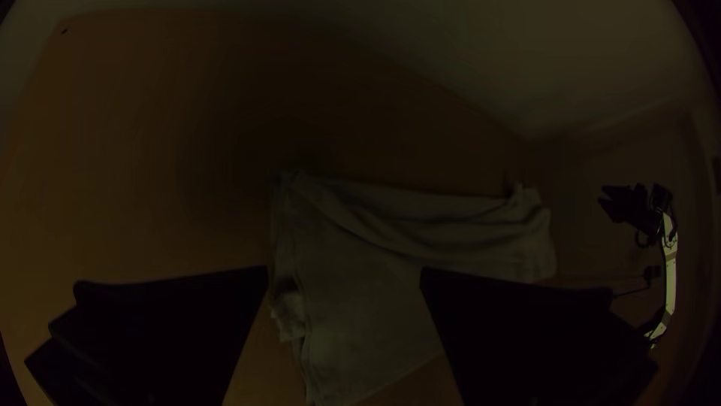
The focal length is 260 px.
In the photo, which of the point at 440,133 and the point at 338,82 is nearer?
the point at 338,82

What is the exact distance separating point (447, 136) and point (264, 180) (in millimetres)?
288

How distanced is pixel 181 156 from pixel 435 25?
1.184 feet

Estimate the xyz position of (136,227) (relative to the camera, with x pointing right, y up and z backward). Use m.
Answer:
(-0.137, -0.014, -0.130)

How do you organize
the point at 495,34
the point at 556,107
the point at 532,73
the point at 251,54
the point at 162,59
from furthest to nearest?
the point at 556,107
the point at 532,73
the point at 495,34
the point at 251,54
the point at 162,59

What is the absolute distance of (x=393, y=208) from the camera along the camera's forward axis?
9.84 inches

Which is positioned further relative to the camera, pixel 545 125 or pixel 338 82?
pixel 545 125

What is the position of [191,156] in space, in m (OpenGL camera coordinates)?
(-0.110, 0.036, -0.162)

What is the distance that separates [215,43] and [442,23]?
30.1 centimetres

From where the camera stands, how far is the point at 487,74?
41.5 cm

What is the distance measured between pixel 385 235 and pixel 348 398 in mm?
152

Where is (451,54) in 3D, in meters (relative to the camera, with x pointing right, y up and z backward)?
(0.181, 0.256, -0.357)

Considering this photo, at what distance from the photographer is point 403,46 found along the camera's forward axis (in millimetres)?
335

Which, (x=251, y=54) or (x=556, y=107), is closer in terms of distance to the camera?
(x=251, y=54)

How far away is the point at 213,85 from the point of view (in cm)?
18.3

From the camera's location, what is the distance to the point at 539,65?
1.203ft

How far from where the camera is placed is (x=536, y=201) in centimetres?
48.4

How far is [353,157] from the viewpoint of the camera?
245 mm

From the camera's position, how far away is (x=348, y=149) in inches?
9.63

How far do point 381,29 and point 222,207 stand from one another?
0.31 metres

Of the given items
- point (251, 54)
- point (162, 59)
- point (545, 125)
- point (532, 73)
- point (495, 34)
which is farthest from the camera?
point (545, 125)

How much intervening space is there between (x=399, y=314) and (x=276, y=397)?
0.439 feet

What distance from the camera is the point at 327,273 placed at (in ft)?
0.65
